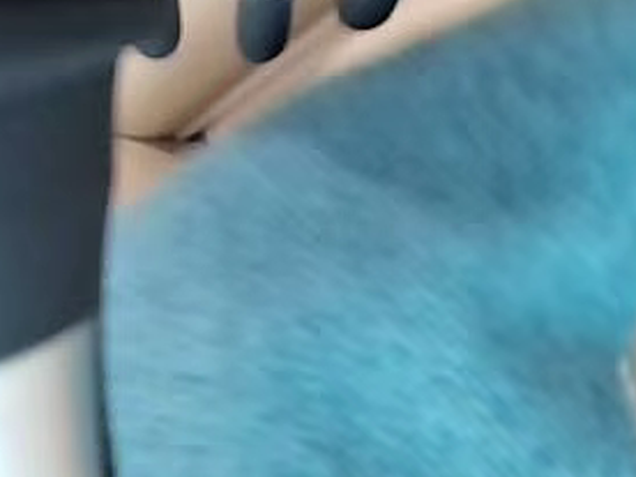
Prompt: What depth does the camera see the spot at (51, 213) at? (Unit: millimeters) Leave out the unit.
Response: 59

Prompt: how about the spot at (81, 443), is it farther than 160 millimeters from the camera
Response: nope

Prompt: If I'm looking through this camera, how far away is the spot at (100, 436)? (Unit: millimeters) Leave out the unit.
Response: 70

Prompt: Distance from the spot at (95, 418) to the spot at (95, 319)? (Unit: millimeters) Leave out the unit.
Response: 11

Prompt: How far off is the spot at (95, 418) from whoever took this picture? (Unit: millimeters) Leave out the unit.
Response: 68

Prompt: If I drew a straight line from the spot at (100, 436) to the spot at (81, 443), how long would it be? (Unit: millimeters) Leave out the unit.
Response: 4

